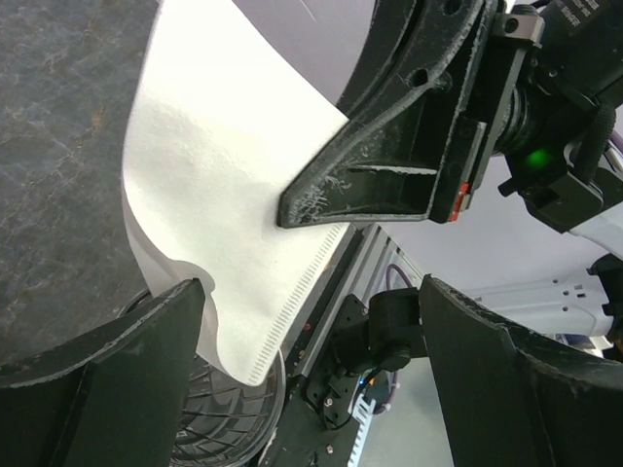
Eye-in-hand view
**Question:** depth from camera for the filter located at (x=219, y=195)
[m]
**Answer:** 0.155 m.

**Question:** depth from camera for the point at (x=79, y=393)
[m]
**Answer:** 0.070 m.

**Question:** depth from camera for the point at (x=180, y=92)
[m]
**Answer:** 0.141 m.

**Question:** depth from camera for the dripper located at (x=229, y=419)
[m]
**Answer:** 0.248 m.

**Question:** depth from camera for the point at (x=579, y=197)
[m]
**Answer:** 0.265 m.

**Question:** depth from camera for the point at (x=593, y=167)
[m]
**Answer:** 0.255 m.

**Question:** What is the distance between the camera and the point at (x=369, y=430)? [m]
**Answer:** 0.571 m.

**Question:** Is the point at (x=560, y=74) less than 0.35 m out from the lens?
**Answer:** Yes.

